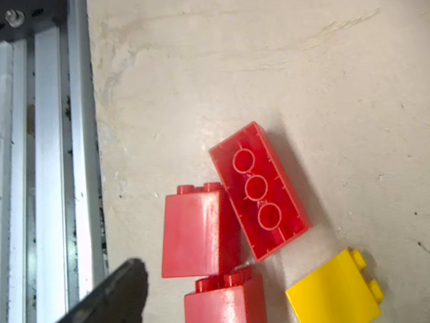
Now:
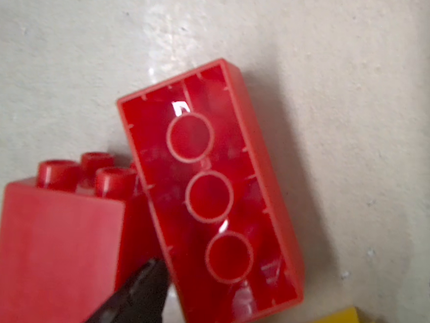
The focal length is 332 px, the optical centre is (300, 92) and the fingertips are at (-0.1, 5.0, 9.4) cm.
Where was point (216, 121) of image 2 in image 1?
[255, 152]
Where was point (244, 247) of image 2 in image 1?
[276, 210]
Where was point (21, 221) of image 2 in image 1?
[173, 213]
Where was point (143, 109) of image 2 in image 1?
[220, 152]
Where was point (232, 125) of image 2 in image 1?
[263, 152]
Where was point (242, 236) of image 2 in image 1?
[275, 204]
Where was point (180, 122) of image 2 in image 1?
[238, 154]
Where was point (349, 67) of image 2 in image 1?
[319, 115]
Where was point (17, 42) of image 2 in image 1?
[151, 143]
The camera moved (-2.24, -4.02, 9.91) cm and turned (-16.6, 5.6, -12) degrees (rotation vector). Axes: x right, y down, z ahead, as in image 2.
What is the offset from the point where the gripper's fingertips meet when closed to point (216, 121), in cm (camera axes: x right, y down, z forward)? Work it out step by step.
Same point in image 1: (255, 152)
Lens distortion: small
Corrected for the turn = (255, 152) rotated by (16.6, -5.6, 12) degrees = (220, 42)
Shift in y = 42 − 121 = -79 px
Pixels from centre = 42 − 92 = -50 px
Depth = (focal length × move down − pixels from centre × move ahead) ÷ shift = (332 × (-4.02) − (-50) × 9.91) ÷ (-79) = (-1334.64 − (-495.5)) ÷ (-79) = -839.14 ÷ (-79) = 10.6 cm
Right of the camera = (x − centre x) × depth ÷ focal length = (216 − 300) × 10.6 ÷ 332 = -2.7 cm
Down from the camera = (y − centre y) × depth ÷ focal length = (121 − 92) × 10.6 ÷ 332 = 0.9 cm
Offset = (right, down, depth) − fingertips = (-2.7, 0.9, 10.6) − (-0.1, 5.0, 9.4) = (-2.6, -4.1, 1.2) cm
Between the fingers? no
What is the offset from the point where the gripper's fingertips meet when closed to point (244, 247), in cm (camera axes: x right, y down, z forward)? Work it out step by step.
Same point in image 1: (276, 210)
Lens distortion: small
Corrected for the turn = (276, 210) rotated by (16.6, -5.6, 12) degrees = (232, 100)
Shift in y = 100 − 247 = -147 px
Pixels from centre = 100 − 92 = 8 px
Depth = (focal length × move down − pixels from centre × move ahead) ÷ shift = (332 × (-4.02) − 8 × 9.91) ÷ (-147) = (-1334.64 − 79.28) ÷ (-147) = -1413.92 ÷ (-147) = 9.6 cm
Right of the camera ≈ -1.6 cm
Down from the camera ≈ 4.2 cm
Offset = (right, down, depth) − fingertips = (-1.6, 4.2, 9.6) − (-0.1, 5.0, 9.4) = (-1.5, -0.8, 0.2) cm
Between the fingers? maybe
